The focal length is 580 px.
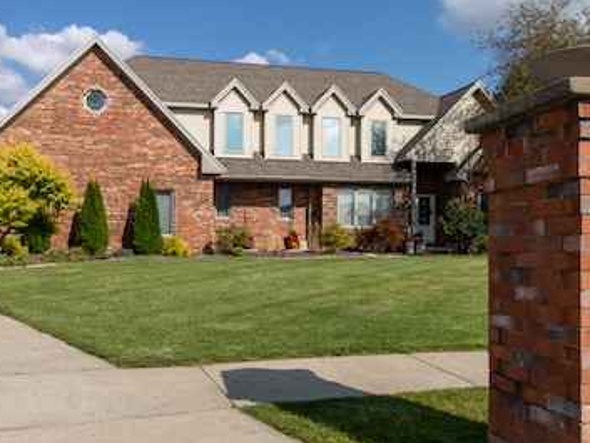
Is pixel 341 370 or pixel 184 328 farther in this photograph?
pixel 184 328

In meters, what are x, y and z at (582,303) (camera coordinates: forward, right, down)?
(2.92, 1.34, 0.39)

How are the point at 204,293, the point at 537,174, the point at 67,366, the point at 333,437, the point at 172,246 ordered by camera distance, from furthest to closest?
the point at 172,246 → the point at 204,293 → the point at 67,366 → the point at 333,437 → the point at 537,174

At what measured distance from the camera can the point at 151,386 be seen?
505cm

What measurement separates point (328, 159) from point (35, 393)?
19891 millimetres

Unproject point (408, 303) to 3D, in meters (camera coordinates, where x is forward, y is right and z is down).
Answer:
(9.79, 1.83, 1.35)

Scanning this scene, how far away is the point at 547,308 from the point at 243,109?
67.9ft

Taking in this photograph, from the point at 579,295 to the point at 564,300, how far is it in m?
0.11

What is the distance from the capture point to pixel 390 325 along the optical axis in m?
7.99

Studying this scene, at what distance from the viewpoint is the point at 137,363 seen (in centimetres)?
576

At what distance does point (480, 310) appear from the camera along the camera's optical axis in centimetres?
936

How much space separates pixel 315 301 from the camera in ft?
32.3

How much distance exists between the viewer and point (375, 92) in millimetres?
25230

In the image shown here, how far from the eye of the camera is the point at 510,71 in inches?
1069

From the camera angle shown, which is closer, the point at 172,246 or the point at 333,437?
the point at 333,437

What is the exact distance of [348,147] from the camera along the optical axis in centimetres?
2432

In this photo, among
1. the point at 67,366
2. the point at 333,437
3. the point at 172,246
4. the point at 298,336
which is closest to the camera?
the point at 333,437

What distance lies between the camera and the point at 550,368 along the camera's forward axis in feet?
10.2

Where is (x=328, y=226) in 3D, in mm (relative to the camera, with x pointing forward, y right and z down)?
(22405, 1209, 208)

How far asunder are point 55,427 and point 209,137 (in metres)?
19.3

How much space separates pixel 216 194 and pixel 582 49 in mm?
19594

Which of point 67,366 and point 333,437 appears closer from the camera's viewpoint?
point 333,437

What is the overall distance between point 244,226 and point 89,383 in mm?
16693
